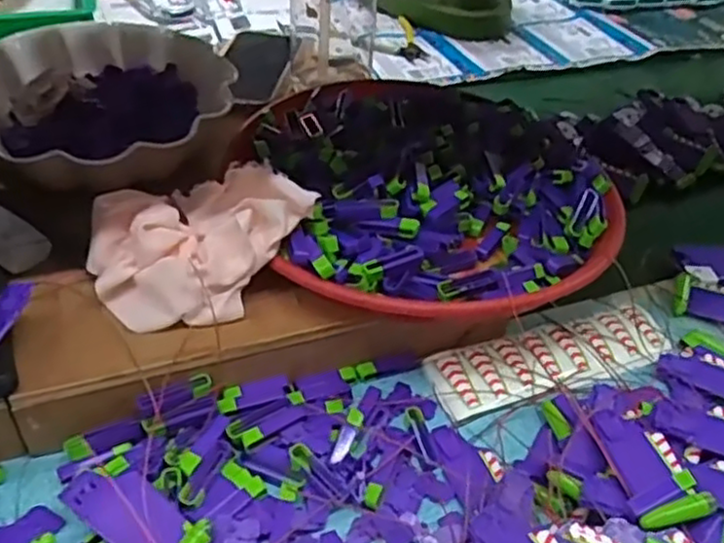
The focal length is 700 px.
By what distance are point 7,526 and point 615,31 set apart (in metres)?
1.004

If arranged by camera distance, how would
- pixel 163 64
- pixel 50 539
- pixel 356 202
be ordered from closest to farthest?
1. pixel 50 539
2. pixel 356 202
3. pixel 163 64

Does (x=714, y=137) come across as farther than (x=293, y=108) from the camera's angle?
Yes

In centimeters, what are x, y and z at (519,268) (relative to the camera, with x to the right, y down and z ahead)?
(11.6, -0.2, 51.3)

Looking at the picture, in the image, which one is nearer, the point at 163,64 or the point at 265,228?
the point at 265,228

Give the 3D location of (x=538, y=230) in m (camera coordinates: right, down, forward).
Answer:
(0.140, -0.033, 0.551)

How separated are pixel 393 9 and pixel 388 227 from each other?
2.145 feet

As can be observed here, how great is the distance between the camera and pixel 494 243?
54.0 centimetres

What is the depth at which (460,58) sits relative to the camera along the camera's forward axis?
3.120ft

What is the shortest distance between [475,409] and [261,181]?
22.0 cm

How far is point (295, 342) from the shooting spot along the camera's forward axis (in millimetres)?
473

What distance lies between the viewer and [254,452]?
1.492ft

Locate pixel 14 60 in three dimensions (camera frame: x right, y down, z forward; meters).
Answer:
(-0.305, -0.185, 0.631)

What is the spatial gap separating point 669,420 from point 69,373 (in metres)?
0.384

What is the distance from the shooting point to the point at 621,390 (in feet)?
1.597

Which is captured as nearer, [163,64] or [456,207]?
[456,207]

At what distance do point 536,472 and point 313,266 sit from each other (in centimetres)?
19.6

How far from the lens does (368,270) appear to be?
1.553 feet

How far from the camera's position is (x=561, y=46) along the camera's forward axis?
1.012 metres

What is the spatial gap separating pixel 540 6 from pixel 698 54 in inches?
10.18

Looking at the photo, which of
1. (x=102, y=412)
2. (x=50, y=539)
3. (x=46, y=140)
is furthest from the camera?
(x=46, y=140)

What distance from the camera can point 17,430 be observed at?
448 mm

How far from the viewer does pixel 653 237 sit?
73.2cm
